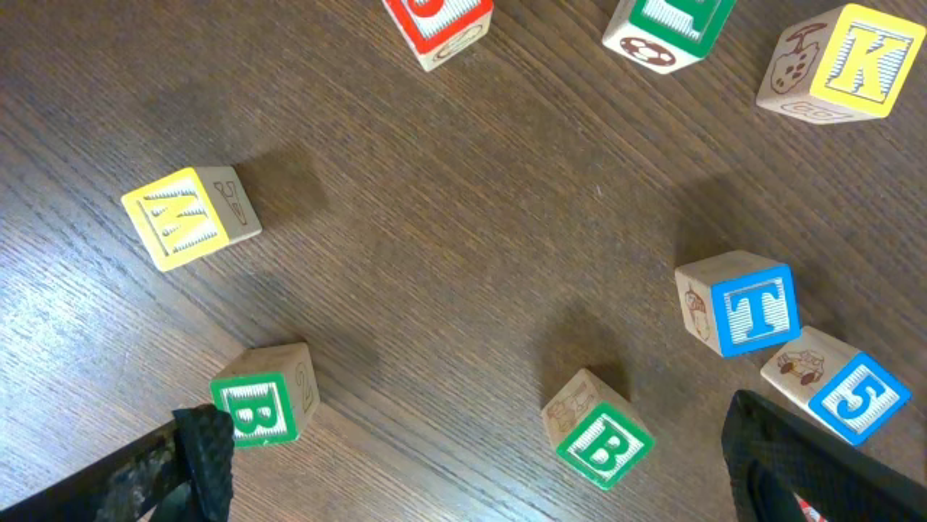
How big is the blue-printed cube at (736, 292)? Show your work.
Physical size ≈ 4.2 cm
Edge pixels: (728, 252), (748, 352)
Size in pixels = √((748 - 728)² + (352 - 252)²) = 102 px
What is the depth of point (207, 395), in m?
0.22
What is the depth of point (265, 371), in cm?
18.4
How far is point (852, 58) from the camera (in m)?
0.16
